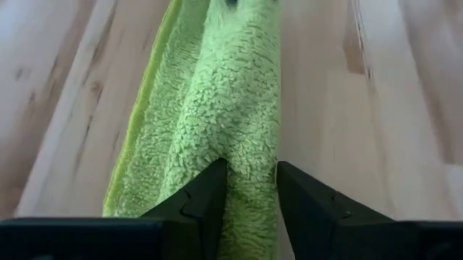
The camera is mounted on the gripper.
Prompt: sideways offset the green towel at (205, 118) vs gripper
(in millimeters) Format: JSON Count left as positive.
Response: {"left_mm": 22}

